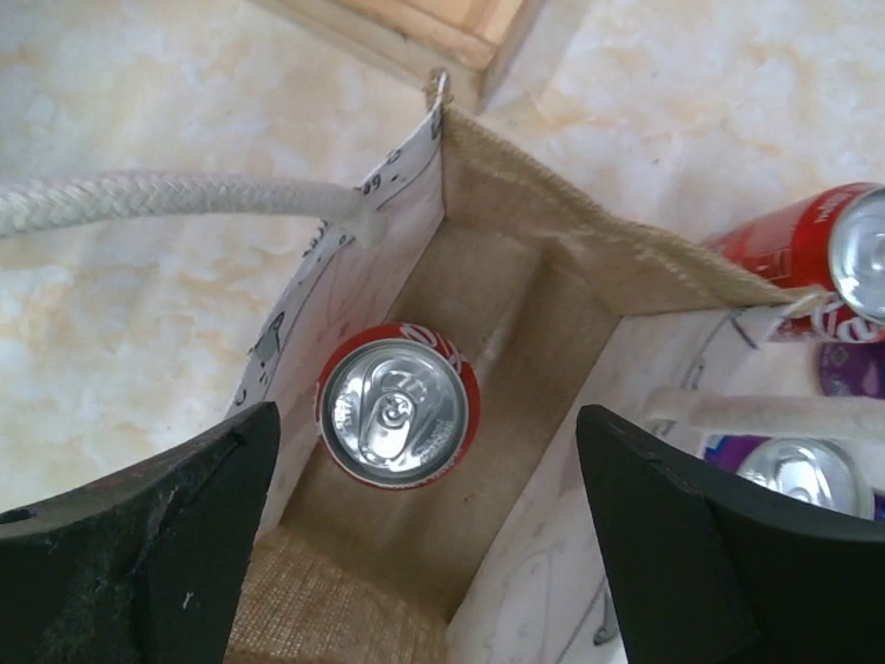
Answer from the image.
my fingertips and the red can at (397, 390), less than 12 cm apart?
yes
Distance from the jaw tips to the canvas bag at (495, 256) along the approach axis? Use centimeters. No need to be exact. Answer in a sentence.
Projected onto the approach axis, the distance from the fingertips to the canvas bag at (495, 256) comes to 15 cm.
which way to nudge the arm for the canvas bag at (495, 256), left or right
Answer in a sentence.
To line up with the canvas bag at (495, 256), the gripper must shift right.
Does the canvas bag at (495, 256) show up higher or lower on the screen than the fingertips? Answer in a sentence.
The canvas bag at (495, 256) is higher in the photo.
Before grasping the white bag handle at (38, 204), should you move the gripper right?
no
